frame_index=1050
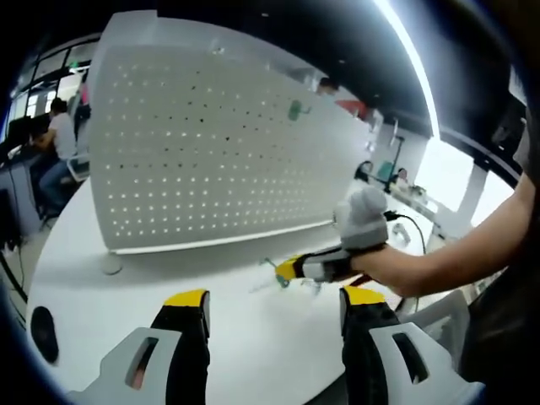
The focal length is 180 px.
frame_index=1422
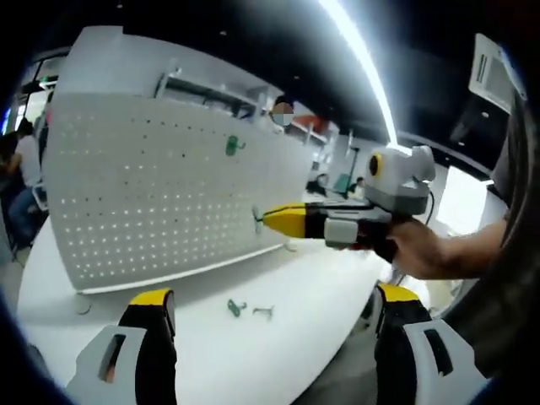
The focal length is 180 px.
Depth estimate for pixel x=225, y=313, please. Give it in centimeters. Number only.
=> 31
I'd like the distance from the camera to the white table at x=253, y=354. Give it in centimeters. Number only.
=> 23
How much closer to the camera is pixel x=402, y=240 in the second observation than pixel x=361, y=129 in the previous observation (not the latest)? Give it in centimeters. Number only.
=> 35
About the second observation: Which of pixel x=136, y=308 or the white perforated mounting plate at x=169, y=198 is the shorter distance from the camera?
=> pixel x=136, y=308
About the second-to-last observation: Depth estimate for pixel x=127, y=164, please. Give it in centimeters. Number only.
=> 21
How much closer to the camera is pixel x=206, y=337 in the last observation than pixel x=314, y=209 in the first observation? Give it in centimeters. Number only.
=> 30
